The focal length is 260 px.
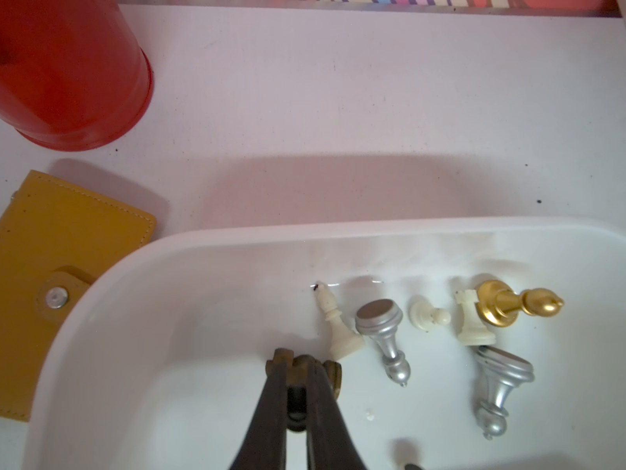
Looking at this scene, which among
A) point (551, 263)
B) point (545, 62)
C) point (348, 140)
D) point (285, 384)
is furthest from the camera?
point (545, 62)

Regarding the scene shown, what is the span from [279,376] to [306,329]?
6.6 centimetres

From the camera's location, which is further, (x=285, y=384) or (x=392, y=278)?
(x=392, y=278)

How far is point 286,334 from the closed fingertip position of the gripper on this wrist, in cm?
5.3

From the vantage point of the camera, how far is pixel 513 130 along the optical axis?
0.21m

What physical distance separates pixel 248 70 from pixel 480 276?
7.99 inches

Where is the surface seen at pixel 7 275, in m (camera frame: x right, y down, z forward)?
(-0.153, 0.019, 0.120)

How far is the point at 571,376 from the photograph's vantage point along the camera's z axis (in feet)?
0.54

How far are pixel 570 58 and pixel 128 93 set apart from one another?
0.34 metres

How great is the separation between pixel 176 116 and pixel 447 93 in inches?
7.94

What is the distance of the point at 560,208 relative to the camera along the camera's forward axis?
198mm

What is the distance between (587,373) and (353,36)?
0.26 m

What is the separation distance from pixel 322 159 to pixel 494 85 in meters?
0.16

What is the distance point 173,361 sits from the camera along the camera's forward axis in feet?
0.44

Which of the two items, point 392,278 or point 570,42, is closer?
point 392,278

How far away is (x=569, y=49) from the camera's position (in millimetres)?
239

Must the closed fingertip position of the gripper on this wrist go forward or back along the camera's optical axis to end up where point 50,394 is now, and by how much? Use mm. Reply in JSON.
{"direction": "back", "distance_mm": 18}

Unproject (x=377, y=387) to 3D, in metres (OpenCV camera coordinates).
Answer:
(0.035, 0.079, 0.150)

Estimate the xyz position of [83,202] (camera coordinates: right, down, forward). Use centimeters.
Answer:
(-12.5, -1.7, 13.3)

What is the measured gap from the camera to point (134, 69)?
0.15 m

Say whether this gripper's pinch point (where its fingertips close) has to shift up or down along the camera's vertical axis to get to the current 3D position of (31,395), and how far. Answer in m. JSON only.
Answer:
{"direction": "down", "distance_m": 0.020}

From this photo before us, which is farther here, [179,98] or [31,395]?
[179,98]

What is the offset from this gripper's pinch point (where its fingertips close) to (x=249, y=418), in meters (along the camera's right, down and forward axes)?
(-0.026, 0.041, 0.041)

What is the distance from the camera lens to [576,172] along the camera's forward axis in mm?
208

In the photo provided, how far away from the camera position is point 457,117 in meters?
0.20

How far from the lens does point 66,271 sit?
0.408ft

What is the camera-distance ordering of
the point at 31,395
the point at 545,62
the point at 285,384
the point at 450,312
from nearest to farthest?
the point at 285,384, the point at 31,395, the point at 450,312, the point at 545,62
